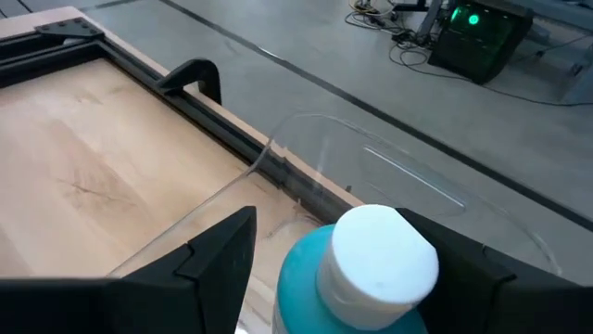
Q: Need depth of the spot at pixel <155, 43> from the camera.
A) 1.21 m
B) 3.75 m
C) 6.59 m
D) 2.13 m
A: D
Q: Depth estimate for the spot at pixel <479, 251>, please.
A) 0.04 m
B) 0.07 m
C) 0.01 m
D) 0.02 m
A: B
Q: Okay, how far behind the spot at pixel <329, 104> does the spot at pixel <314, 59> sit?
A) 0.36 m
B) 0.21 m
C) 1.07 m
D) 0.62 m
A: A
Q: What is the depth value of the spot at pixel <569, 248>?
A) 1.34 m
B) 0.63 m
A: A
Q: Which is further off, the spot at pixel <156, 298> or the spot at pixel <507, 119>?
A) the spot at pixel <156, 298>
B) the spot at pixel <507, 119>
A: B
